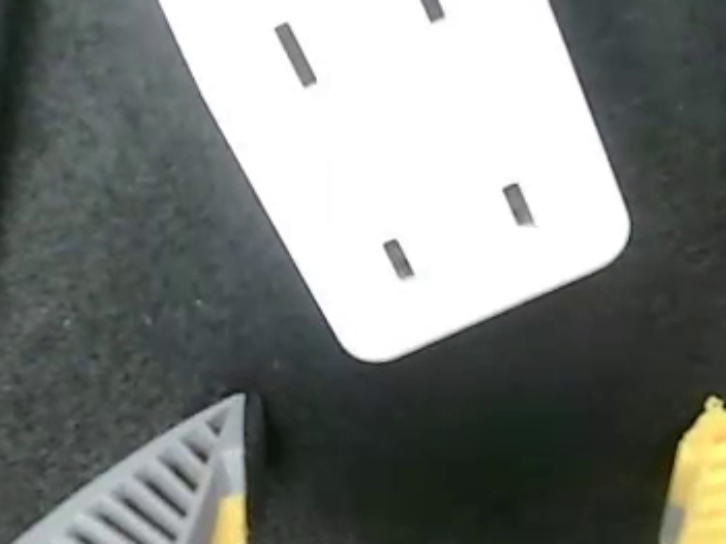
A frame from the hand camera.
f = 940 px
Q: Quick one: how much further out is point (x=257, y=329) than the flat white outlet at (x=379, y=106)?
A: roughly 2.9 cm
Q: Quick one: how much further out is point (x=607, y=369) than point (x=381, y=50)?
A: roughly 3.5 cm
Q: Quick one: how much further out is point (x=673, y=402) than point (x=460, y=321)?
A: roughly 2.7 cm
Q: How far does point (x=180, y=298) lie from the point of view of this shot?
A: roughly 10.9 cm
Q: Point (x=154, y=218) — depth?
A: roughly 10.5 cm
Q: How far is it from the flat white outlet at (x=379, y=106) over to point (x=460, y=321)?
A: roughly 2.2 cm
